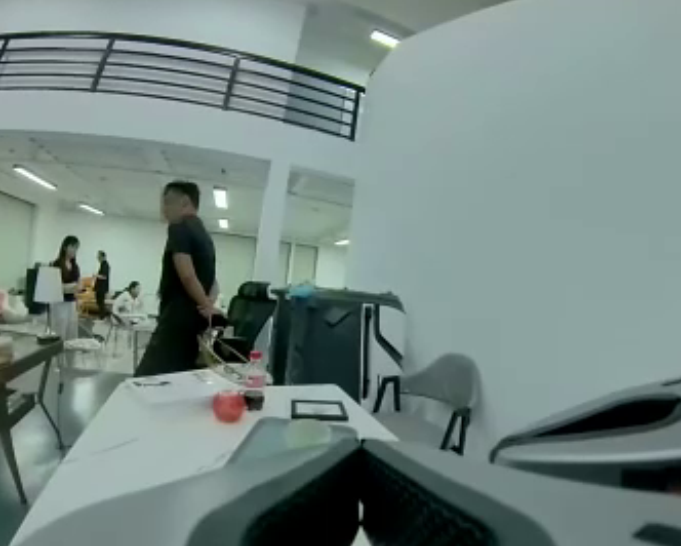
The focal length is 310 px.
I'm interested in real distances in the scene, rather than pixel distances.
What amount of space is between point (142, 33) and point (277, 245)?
3105 mm

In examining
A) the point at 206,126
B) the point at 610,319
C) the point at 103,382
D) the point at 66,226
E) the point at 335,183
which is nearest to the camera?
the point at 610,319

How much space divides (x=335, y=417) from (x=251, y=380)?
9.39 inches

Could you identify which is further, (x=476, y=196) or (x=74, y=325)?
(x=74, y=325)

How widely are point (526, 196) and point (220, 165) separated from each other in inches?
133.19

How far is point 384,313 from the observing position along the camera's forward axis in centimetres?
178.3

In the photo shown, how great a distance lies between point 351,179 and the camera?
3.439 metres

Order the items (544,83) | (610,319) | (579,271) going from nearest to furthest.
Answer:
1. (610,319)
2. (579,271)
3. (544,83)

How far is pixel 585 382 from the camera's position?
0.955m

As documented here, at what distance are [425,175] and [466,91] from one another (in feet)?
2.113

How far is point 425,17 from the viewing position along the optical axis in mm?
3337

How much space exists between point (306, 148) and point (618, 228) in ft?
9.790

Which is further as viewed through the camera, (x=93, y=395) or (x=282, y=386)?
(x=93, y=395)

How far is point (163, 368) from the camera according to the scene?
1485 mm

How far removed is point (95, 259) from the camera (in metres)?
5.781

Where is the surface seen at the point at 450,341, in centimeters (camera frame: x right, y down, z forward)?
(62.9, 39.3, 168.1)

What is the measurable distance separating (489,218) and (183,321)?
1.753m

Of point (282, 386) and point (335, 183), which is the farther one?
point (335, 183)

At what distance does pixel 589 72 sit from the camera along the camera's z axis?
1022mm

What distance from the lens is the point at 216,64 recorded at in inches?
120.61

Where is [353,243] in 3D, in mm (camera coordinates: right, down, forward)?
(135, -304, 3134)

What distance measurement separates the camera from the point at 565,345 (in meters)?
1.067

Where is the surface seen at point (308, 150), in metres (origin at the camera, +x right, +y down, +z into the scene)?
(-0.352, -1.339, 3.272)
